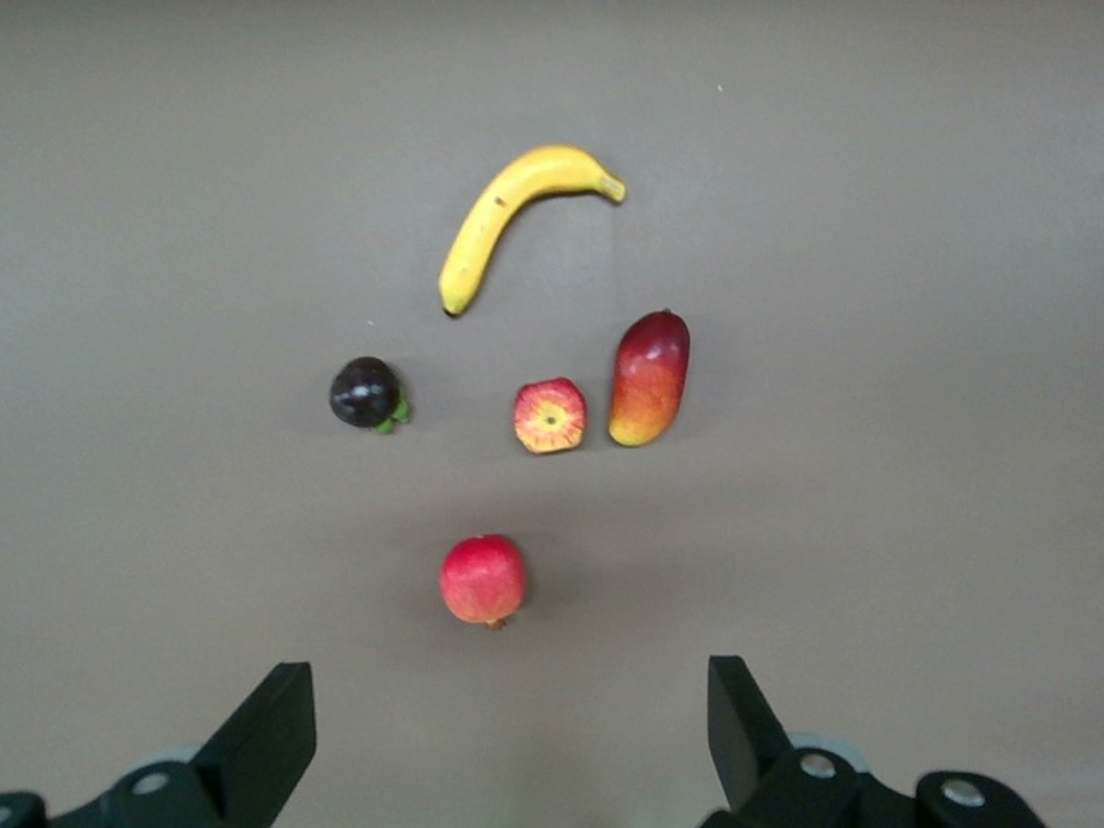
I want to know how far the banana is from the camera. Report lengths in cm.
56.4 cm

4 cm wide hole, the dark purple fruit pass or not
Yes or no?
No

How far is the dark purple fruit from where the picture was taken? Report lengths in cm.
56.8 cm

